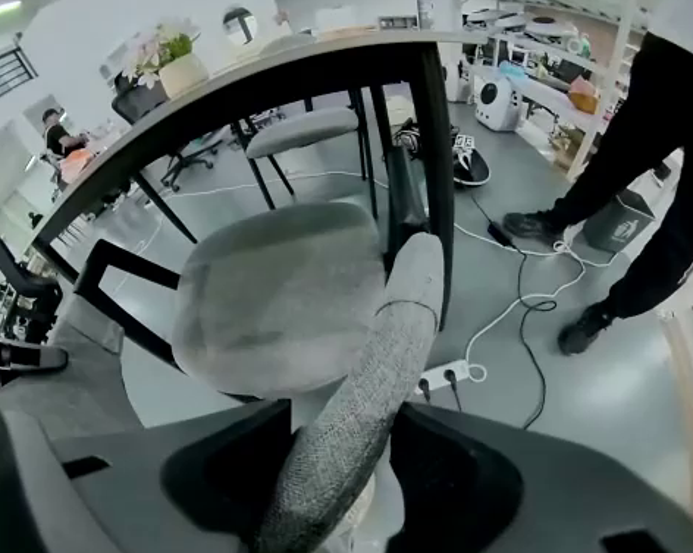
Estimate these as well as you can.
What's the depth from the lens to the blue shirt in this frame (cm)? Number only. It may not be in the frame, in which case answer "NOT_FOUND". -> NOT_FOUND
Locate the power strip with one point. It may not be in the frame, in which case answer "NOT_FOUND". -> (451, 377)
